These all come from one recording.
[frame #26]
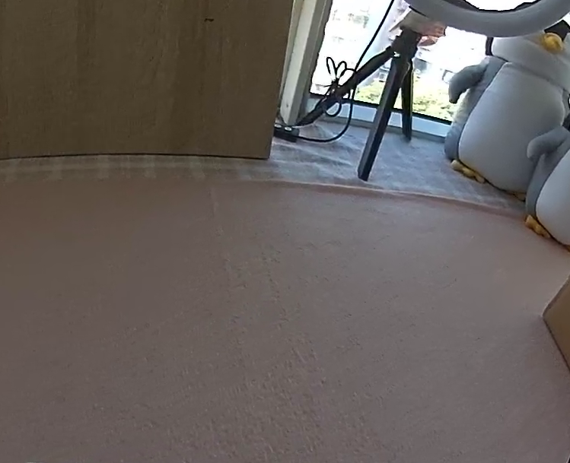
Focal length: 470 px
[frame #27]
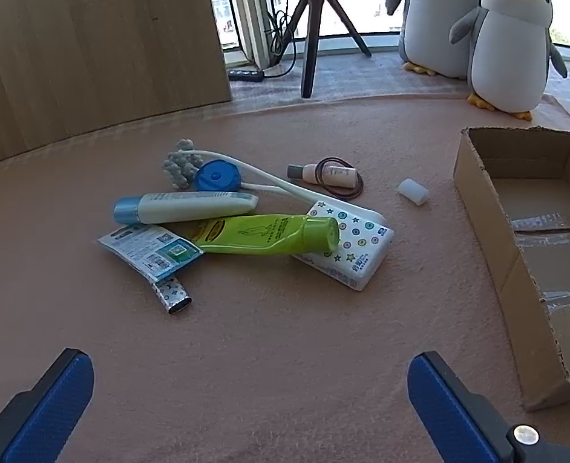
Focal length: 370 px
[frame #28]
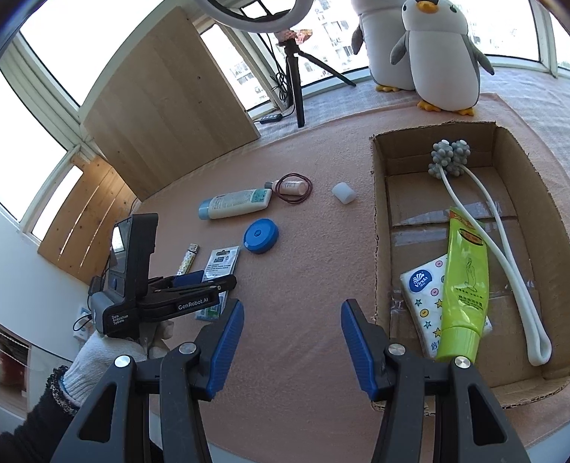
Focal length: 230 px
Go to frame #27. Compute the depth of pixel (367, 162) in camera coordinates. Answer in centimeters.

40.9 cm

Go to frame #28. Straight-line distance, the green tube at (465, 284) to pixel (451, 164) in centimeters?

15.3 cm

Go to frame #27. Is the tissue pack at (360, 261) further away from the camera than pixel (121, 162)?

nope

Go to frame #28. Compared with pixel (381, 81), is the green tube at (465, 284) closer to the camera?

yep

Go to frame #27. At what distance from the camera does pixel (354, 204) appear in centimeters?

36.7 cm

